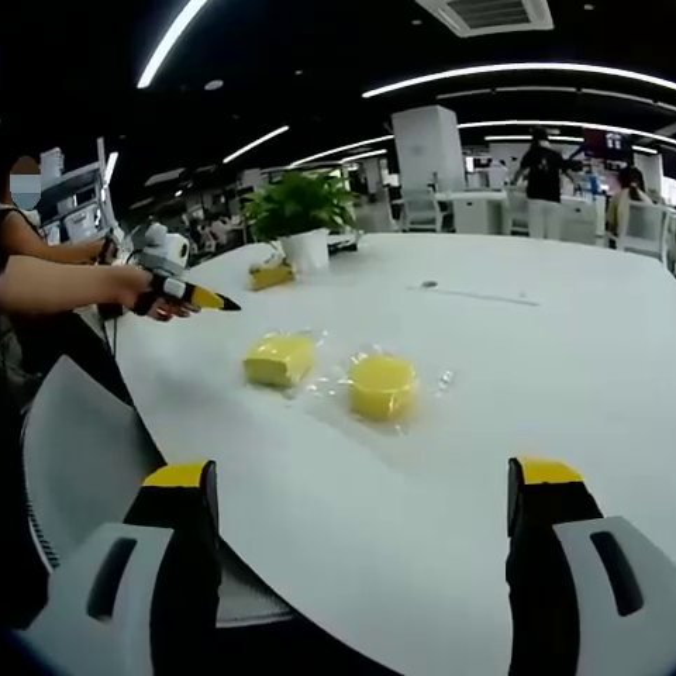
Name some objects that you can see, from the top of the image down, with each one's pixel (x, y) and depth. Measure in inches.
- green potted plant: [299, 211], 31.5 in
- white chair: [421, 211], 134.6 in
- white chair: [517, 213], 104.8 in
- yellow object: [262, 279], 33.0 in
- yellow object: [282, 359], 15.3 in
- yellow object: [383, 387], 12.2 in
- yellow object: [534, 471], 3.4 in
- yellow object: [172, 475], 3.3 in

